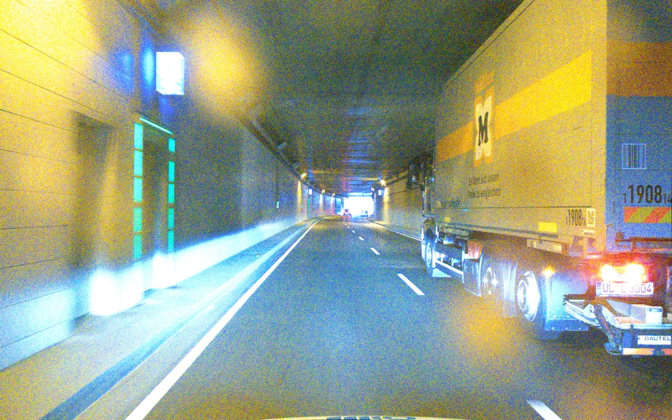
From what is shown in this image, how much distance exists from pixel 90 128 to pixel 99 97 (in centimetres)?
42

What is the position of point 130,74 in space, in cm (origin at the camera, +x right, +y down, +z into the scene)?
(-267, -160, 716)

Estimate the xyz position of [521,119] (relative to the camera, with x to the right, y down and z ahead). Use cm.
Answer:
(224, -104, 703)

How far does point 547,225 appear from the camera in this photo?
6.17 m

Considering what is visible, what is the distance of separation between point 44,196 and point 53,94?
36.3 inches

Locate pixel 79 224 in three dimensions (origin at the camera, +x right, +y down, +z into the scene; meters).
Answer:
(-2.67, 0.18, 5.76)

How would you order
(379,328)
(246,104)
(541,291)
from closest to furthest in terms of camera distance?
(541,291) < (379,328) < (246,104)

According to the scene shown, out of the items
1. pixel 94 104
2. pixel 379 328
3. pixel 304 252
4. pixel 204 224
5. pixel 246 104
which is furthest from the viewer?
pixel 304 252

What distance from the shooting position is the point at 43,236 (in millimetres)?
5016

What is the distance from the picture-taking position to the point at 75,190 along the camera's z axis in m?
5.65

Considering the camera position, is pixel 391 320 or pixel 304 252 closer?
pixel 391 320

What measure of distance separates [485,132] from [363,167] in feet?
119

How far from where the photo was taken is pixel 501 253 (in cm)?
788

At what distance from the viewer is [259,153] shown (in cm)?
2075

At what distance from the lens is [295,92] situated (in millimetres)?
16008

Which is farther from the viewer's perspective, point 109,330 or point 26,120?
point 109,330

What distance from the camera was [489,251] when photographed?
8.84 m

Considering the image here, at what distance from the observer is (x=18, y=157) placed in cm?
461

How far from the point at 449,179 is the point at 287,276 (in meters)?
4.10

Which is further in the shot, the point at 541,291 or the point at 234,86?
the point at 234,86

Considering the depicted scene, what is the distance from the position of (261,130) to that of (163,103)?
41.5ft

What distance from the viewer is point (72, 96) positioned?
18.3 feet

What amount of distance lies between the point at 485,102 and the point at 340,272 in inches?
241
